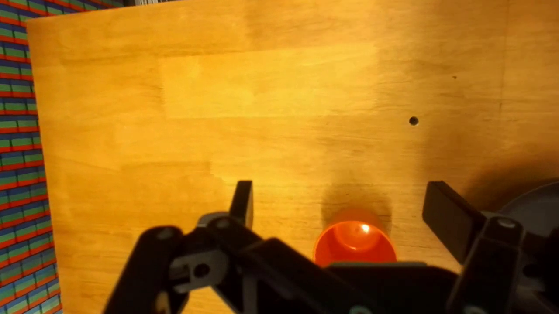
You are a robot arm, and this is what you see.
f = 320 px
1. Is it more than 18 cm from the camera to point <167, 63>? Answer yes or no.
Yes
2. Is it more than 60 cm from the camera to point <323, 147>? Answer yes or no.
No
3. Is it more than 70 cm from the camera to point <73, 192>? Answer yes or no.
No
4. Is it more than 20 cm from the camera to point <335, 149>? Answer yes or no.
Yes
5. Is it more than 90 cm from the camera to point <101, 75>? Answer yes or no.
No
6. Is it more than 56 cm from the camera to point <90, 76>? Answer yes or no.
No
